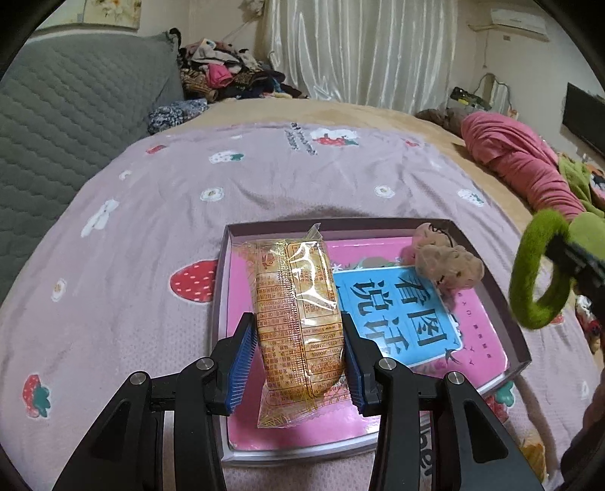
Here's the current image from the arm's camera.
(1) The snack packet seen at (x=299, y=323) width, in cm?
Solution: 3.8
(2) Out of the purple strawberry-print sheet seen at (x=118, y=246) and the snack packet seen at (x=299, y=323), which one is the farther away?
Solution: purple strawberry-print sheet
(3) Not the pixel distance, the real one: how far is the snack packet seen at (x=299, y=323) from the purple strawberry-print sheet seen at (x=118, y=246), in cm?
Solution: 29.0
